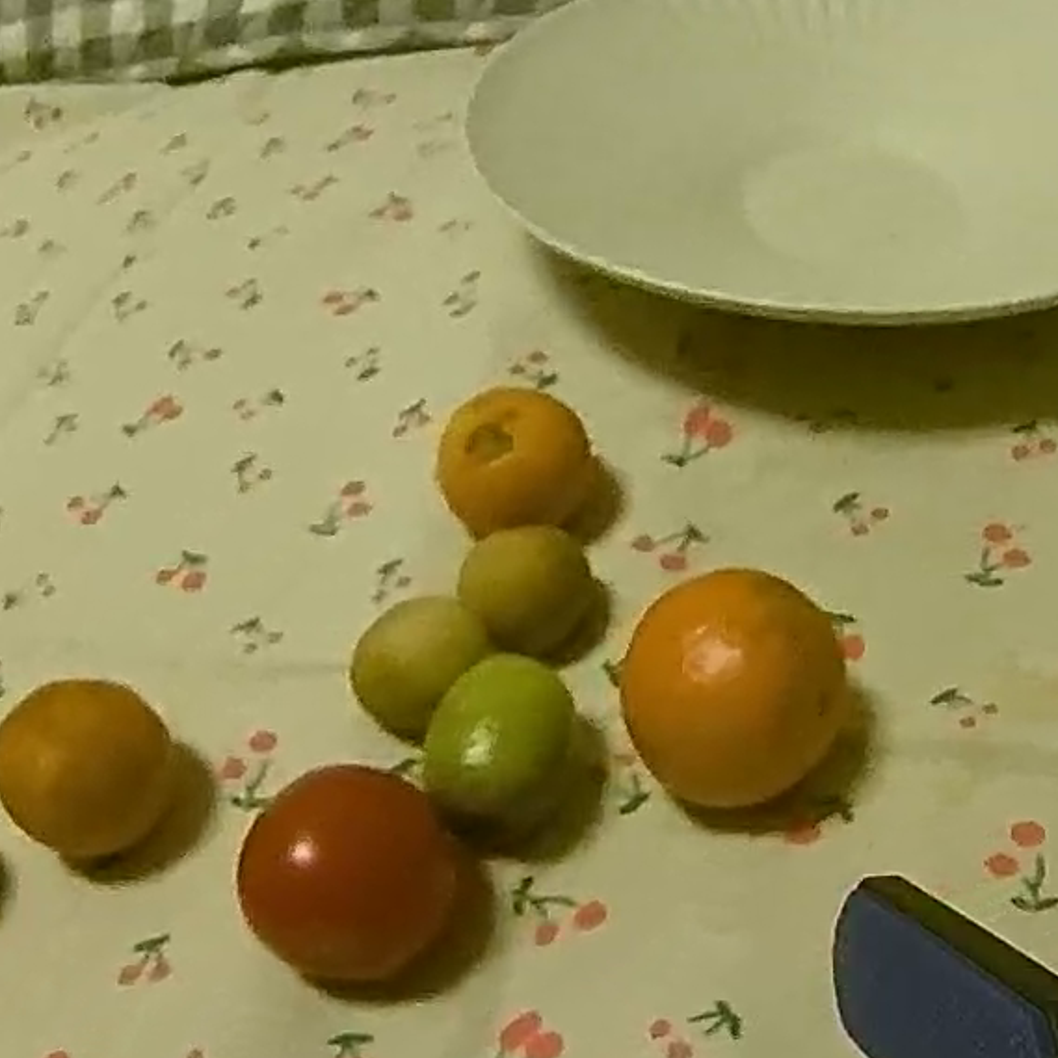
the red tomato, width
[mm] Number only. 37
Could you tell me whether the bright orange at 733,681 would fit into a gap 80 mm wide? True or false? true
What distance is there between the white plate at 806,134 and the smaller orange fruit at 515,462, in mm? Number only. 178
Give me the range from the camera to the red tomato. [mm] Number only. 223
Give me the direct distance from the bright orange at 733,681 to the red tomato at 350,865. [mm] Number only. 71
